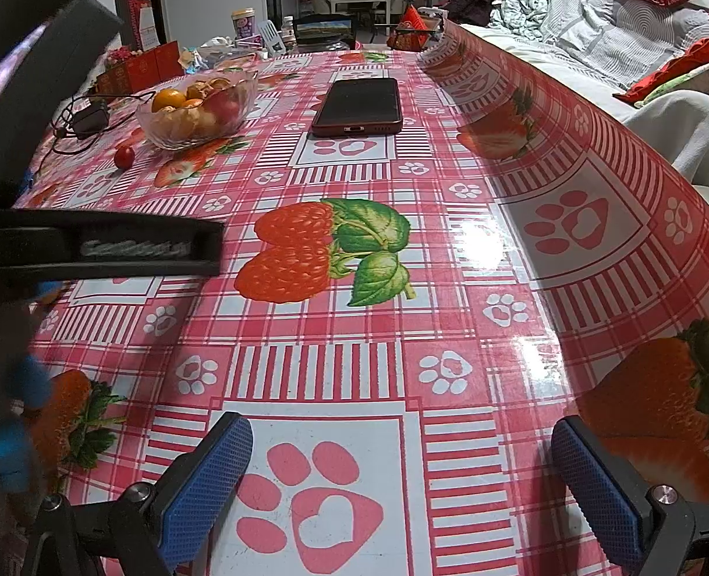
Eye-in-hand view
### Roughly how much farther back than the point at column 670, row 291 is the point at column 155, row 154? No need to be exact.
approx. 21 cm

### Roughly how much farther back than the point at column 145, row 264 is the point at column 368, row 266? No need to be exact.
approx. 7 cm

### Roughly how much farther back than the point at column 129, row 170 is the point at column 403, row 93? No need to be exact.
approx. 6 cm

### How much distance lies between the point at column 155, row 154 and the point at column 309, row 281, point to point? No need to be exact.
approx. 26 cm

